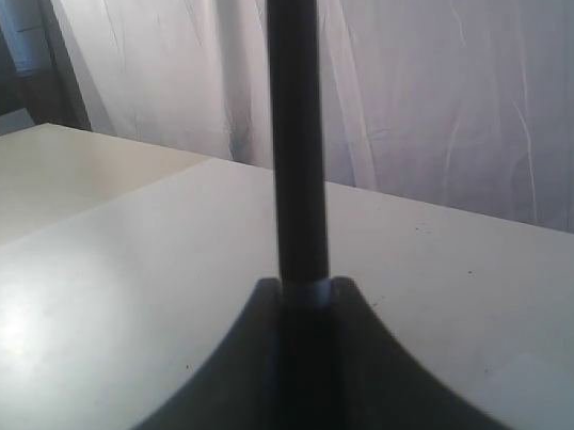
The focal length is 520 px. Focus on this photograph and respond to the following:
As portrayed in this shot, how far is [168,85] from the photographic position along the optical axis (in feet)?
5.479

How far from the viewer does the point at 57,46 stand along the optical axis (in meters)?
2.490

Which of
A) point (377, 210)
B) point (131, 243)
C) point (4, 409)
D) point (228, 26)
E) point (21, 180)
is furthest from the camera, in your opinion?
point (21, 180)

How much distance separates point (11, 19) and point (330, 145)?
107.28 inches

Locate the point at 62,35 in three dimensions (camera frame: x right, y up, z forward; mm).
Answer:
(-1006, 805, 2345)

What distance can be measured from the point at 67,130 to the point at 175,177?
1194 mm

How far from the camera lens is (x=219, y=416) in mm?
70

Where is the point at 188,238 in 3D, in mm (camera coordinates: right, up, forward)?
(-169, -40, 910)

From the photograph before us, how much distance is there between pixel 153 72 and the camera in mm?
1717

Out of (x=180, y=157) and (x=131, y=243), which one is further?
(x=180, y=157)

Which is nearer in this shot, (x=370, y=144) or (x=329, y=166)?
(x=370, y=144)

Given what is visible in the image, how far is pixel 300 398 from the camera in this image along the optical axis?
0.333 ft

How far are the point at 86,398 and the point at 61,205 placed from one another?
77.3 centimetres

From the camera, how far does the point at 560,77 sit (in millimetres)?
682

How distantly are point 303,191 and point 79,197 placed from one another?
50.52 inches

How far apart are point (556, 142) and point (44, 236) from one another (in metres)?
0.936

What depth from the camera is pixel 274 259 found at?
30.52 inches

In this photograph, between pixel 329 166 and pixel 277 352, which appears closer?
pixel 277 352

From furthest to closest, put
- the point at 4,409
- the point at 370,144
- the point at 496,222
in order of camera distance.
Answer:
the point at 370,144 > the point at 496,222 > the point at 4,409

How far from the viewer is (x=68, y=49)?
2351 mm

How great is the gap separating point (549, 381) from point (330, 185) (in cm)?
59.3

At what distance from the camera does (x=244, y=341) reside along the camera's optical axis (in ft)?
0.297

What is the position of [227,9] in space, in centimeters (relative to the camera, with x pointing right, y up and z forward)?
(-14.1, 49.0, 122.7)
